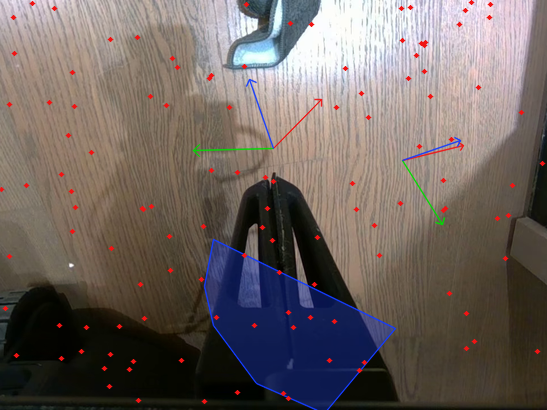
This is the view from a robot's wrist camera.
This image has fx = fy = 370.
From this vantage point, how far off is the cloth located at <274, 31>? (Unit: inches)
14in
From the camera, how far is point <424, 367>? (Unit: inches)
25in
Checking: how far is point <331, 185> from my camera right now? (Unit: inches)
19in
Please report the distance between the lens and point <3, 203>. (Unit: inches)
18in
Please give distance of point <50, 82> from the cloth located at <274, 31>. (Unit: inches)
10in
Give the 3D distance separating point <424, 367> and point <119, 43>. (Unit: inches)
26in
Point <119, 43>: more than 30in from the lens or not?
No
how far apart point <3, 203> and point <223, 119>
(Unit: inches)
12in
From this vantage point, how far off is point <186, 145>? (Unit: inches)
17in
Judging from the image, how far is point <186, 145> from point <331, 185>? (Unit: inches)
8in
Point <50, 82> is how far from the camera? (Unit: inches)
16in
